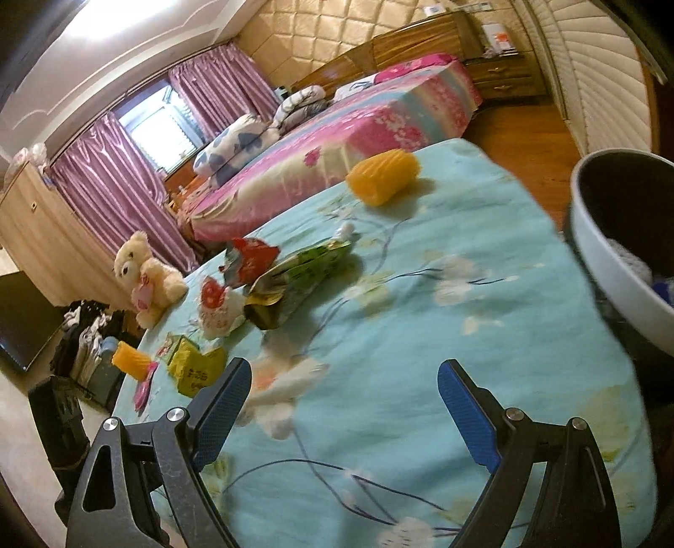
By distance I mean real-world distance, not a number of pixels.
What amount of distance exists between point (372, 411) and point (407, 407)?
0.02m

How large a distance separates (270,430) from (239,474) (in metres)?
0.05

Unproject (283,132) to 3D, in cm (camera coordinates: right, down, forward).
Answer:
(-44.6, -119.8, 169.6)

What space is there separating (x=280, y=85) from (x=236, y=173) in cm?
186.0

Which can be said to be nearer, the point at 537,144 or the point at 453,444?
the point at 453,444

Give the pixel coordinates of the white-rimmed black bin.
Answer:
(623, 235)

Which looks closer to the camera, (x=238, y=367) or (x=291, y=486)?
(x=238, y=367)

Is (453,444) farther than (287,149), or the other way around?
(287,149)

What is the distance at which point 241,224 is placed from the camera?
113.8 centimetres

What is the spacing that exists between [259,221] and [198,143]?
2.50m

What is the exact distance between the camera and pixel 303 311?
0.792 ft

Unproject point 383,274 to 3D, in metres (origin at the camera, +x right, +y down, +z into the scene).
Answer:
(0.034, -0.013, 0.216)

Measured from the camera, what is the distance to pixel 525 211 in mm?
174

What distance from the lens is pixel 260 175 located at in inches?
36.00

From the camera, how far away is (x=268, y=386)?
203mm

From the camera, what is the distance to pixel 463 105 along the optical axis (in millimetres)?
1121

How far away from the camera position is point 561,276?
126mm

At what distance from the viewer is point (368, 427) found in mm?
138
